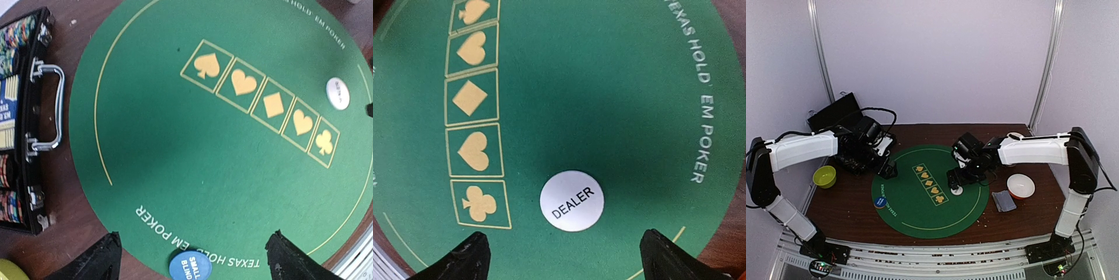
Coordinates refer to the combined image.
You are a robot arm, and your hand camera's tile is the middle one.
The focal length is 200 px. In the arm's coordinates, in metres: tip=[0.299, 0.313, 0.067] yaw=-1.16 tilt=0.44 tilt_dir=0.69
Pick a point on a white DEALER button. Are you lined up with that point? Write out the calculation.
White DEALER button: at (572, 201)
Where the gripper would land: (574, 211)
Offset right in the picture ≈ -0.002 m
Offset up in the picture ≈ 0.008 m
Picture right, in the arm's axes = (cos(yaw), sin(yaw)) = (cos(-1.16), sin(-1.16)) = (0.399, -0.917)
Picture up, in the arm's axes = (-sin(yaw), cos(yaw)) = (0.917, 0.399)
Move = offset right × picture right + offset up × picture up = -0.002 × (0.399, -0.917) + 0.008 × (0.917, 0.399) = (0.007, 0.005) m
Target = tip + move = (0.299, 0.313) + (0.007, 0.005) = (0.306, 0.318) m
Length of the move = √(0.007² + 0.005²) = 0.009 m
Lined up (within 0.02 m)? 0.009 < 0.02, so yes
